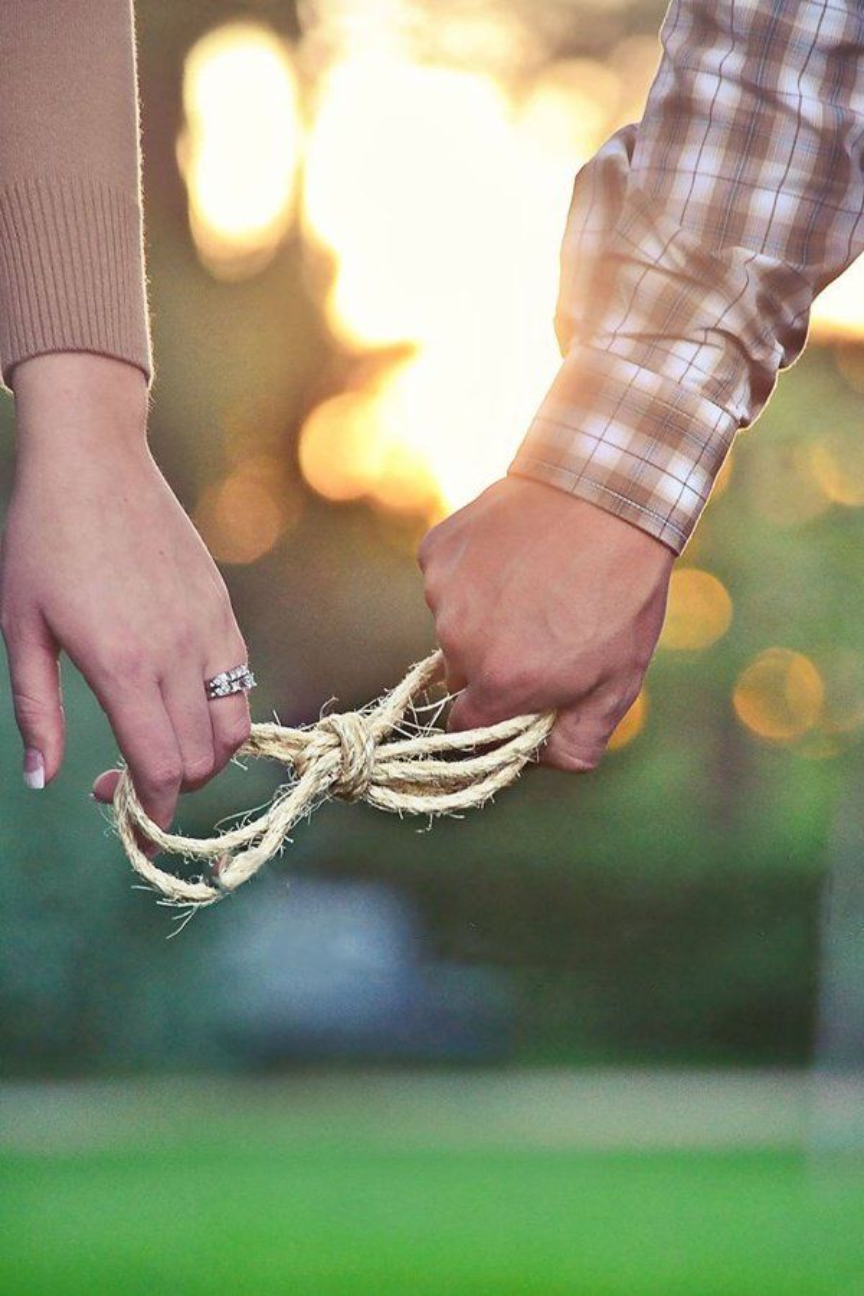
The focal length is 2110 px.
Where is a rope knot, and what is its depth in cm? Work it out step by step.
Location: (343, 774)
Edge pixels: (131, 856), (550, 713)
Size in pixels = √((550 − 131)² + (856 − 713)²) = 443 px
True size ≈ 16.5 cm
Depth = focal length × true size / size in pixels = 2110 × 16.5 / 443 = 78.6 cm
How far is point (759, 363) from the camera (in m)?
0.83
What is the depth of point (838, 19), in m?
0.83
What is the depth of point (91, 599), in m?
0.79
